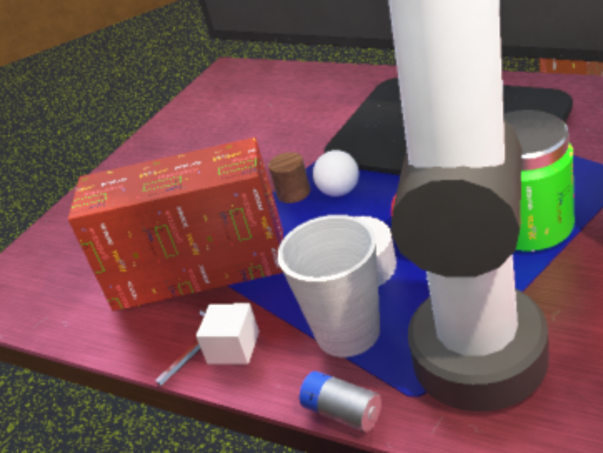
Distance of the cup at [338, 297] relative to the battery at [340, 400]? -> 67mm
Distance of the block at [227, 333] relative to point [385, 72]? -> 453mm
Distance of point [528, 243] relative to point [508, 317]? -> 131mm
Distance of point [408, 142] relative to point [358, 149]? -> 345mm
Distance of point [400, 238] relative to point [597, 104]? -> 428mm
